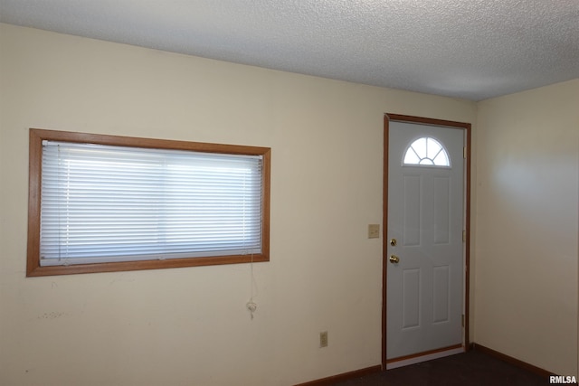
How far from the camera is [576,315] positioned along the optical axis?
9.80 feet

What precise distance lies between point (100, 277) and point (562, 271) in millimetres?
3368

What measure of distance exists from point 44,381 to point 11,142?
1.36 meters

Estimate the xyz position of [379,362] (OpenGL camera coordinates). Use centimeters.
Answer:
(76, -143, -329)

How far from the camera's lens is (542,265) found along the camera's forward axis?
3.22 meters

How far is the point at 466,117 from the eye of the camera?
3719 millimetres

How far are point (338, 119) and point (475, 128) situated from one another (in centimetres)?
155

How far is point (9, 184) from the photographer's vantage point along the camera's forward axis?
84.4 inches

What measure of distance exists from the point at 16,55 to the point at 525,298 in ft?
13.3

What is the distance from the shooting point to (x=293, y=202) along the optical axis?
115 inches

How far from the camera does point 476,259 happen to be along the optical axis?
3779mm

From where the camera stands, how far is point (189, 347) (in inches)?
102

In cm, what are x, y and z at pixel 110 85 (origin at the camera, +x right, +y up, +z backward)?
(-108, 65, -238)

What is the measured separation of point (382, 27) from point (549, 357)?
9.60 feet

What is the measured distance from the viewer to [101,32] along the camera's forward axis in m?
2.23

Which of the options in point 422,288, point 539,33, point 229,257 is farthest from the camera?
point 422,288

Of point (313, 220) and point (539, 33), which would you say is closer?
point (539, 33)

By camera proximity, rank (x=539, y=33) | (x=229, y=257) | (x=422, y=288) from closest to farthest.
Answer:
(x=539, y=33) → (x=229, y=257) → (x=422, y=288)

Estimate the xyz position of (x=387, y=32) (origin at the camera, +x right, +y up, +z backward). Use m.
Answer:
(0.54, 0.89, -2.17)

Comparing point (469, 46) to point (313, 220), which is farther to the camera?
point (313, 220)

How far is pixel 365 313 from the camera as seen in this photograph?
3227 mm

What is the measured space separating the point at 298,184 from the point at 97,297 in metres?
1.52
